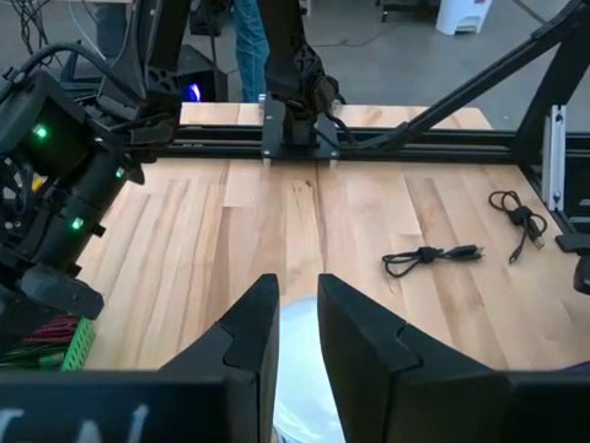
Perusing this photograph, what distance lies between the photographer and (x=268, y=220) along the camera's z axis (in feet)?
1.830

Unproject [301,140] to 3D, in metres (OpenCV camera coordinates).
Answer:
(0.010, -0.128, 0.640)

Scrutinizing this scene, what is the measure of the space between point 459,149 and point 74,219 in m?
0.597

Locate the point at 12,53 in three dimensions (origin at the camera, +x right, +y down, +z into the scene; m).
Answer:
(-2.027, -1.209, 2.696)

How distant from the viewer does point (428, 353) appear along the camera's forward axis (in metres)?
0.065

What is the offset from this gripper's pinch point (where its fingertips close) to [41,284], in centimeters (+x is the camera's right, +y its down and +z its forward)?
(-17.8, 2.4, 15.3)

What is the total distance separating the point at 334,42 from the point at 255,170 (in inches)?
113.10

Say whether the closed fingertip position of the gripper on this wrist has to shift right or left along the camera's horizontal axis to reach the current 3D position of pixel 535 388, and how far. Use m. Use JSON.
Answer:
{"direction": "right", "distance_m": 0.020}

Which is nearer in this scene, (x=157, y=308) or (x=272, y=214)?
(x=157, y=308)

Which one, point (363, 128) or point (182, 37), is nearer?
point (182, 37)

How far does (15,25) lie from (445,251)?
3.881m

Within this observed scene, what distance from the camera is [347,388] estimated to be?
82 mm

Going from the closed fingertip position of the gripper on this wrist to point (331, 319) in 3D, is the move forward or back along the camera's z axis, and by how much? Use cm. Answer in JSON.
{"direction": "back", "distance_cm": 1.9}

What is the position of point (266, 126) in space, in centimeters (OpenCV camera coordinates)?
(-5.1, -16.4, 68.5)

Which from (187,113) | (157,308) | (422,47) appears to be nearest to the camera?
(157,308)

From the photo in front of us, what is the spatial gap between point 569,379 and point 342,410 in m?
0.056

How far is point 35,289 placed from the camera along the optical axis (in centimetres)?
26.1

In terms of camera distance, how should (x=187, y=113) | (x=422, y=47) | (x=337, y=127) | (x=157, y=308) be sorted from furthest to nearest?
(x=422, y=47)
(x=187, y=113)
(x=337, y=127)
(x=157, y=308)

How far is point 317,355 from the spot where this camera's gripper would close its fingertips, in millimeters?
142

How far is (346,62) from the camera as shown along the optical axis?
9.526 ft

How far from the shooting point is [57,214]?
0.958ft

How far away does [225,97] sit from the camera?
4.519 feet

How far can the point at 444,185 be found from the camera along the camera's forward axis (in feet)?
2.078

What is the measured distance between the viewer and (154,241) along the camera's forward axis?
0.518m

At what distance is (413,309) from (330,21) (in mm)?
3544

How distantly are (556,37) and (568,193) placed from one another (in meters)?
0.276

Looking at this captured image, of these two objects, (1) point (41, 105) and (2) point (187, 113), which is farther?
(2) point (187, 113)
